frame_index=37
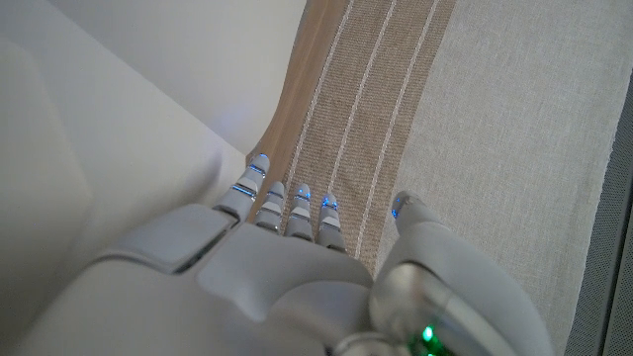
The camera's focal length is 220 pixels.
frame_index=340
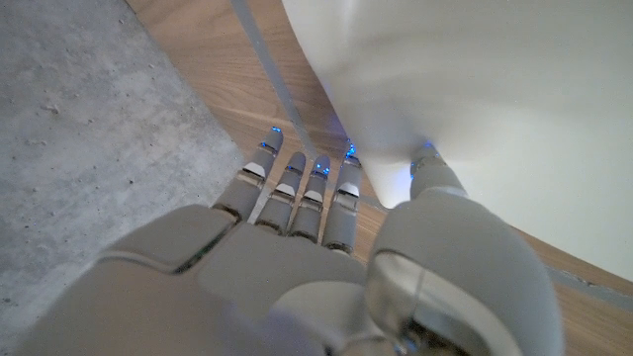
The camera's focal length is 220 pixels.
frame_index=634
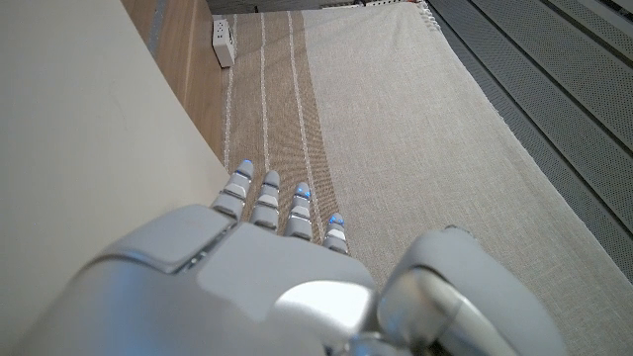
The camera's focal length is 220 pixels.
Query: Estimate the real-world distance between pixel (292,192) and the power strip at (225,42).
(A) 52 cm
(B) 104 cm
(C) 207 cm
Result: (A) 52 cm
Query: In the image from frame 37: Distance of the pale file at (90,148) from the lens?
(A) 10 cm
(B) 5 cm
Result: (A) 10 cm
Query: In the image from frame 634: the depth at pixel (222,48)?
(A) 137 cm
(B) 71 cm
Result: (B) 71 cm
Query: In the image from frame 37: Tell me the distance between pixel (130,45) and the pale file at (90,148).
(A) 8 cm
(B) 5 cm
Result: (B) 5 cm
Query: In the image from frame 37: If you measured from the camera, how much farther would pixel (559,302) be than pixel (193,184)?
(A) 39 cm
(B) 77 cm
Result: (A) 39 cm
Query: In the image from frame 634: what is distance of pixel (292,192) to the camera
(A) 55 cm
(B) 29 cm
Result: (A) 55 cm
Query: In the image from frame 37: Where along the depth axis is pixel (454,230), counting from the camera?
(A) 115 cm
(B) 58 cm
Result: (B) 58 cm
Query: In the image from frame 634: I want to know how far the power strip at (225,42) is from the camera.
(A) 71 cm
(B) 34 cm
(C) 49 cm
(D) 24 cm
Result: (A) 71 cm
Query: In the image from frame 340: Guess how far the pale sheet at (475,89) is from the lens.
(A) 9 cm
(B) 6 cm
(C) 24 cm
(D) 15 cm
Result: (A) 9 cm
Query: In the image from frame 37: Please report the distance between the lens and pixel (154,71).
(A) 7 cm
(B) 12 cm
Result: (B) 12 cm
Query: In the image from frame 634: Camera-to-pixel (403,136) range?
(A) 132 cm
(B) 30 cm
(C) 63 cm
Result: (C) 63 cm
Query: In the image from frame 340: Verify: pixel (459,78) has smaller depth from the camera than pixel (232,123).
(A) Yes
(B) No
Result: (A) Yes
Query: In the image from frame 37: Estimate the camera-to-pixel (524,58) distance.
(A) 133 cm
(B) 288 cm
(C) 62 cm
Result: (C) 62 cm
